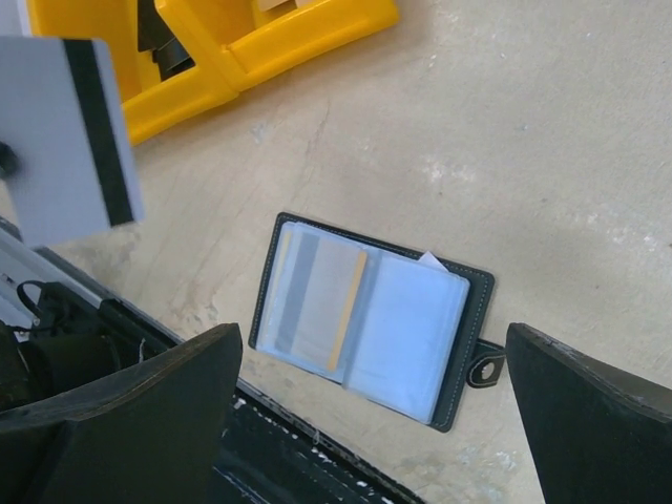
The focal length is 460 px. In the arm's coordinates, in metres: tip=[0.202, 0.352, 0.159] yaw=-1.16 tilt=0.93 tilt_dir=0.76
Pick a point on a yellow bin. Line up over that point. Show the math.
Yellow bin: pixel (243, 42)
Where the gripper would land: (468, 310)
Gap right in the picture ≈ -0.127 m
Gap up in the picture ≈ 0.166 m
Picture right, in the arm's axes = (cos(yaw), sin(yaw)) = (cos(-1.16), sin(-1.16)) = (0.399, -0.917)
Picture up, in the arm's axes = (-sin(yaw), cos(yaw)) = (0.917, 0.399)
Move = gap right × picture right + gap up × picture up = -0.127 × (0.399, -0.917) + 0.166 × (0.917, 0.399) = (0.102, 0.183) m
New position = tip + move = (0.202, 0.352) + (0.102, 0.183) = (0.304, 0.535) m
Length of the move = √(0.102² + 0.183²) = 0.210 m
Already lined up (within 0.02 m)? 0.210 ≥ 0.02, so no
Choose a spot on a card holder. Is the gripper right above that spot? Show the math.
Card holder: pixel (314, 340)
Where the gripper would land: (468, 310)
Gap right in the picture ≈ -0.105 m
Gap up in the picture ≈ -0.023 m
Picture right, in the arm's axes = (cos(yaw), sin(yaw)) = (cos(-1.16), sin(-1.16)) = (0.399, -0.917)
Picture up, in the arm's axes = (-sin(yaw), cos(yaw)) = (0.917, 0.399)
Move = gap right × picture right + gap up × picture up = -0.105 × (0.399, -0.917) + (-0.023) × (0.917, 0.399) = (-0.063, 0.087) m
New position = tip + move = (0.202, 0.352) + (-0.063, 0.087) = (0.139, 0.439) m
Length of the move = √((-0.063)² + 0.087²) = 0.107 m
Lined up (within 0.02 m)? 0.107 ≥ 0.02, so no
